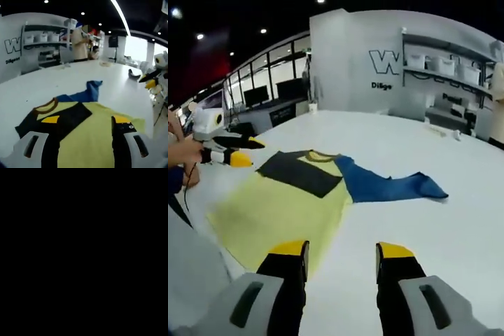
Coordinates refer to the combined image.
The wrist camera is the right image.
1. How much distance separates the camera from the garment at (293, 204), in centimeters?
32.8 centimeters
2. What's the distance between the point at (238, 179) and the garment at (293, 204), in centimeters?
27.0 centimeters
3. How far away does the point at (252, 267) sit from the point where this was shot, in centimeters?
19.7 centimeters
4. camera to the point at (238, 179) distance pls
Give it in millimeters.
436 millimeters
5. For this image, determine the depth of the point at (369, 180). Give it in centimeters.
36.7 centimeters
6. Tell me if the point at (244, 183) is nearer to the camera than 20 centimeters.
no
